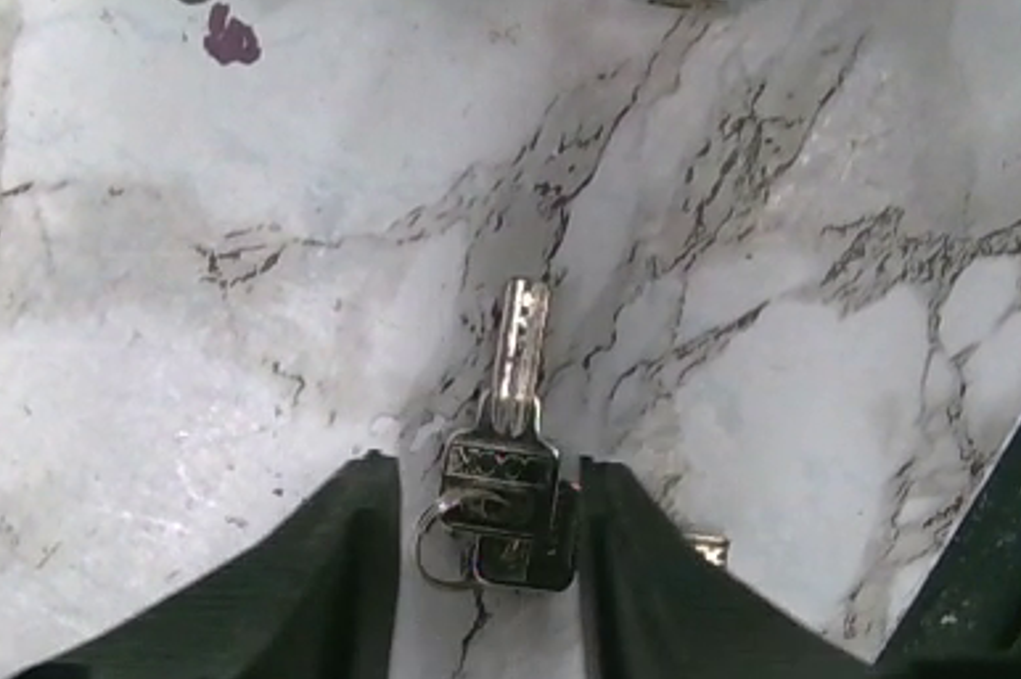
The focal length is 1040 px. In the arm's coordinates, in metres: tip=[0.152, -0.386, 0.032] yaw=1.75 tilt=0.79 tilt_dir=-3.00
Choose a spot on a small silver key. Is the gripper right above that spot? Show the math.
Small silver key: at (506, 463)
Spot straight below the gripper: (488, 468)
Error right in the image ≈ 0.003 m
Error up in the image ≈ 0.000 m
Image right, in the arm's axes = (cos(yaw), sin(yaw)) = (cos(1.75), sin(1.75)) = (-0.178, 0.984)
Image up, in the arm's axes = (-sin(yaw), cos(yaw)) = (-0.984, -0.178)
Move = error right × image right + error up × image up = 0.003 × (-0.178, 0.984) + 0.000 × (-0.984, -0.178) = (-0.001, 0.003) m
Target = tip + move = (0.152, -0.386) + (-0.001, 0.003) = (0.151, -0.383) m
Length of the move = √((-0.001)² + 0.003²) = 0.003 m
Lined up (within 0.02 m)? 0.003 < 0.02, so yes
